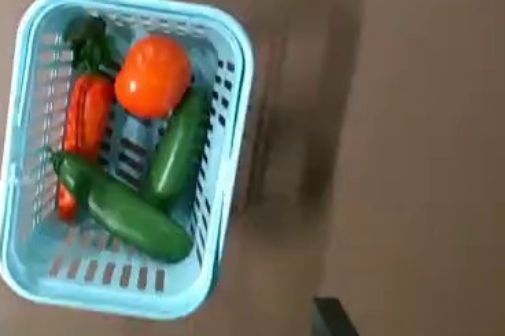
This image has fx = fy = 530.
1. Left/right offset of the tomato with respect to the end effector in cm? Number only. Count right as positive.
-2.5
2. Project the fingertip-to-tomato vector onto the approach axis: how long is it in cm? Number only.
37.3
3. Up-down offset from the TCP line to the tomato, per the wrist camera in cm? Number only. Count up as positive.
5.1
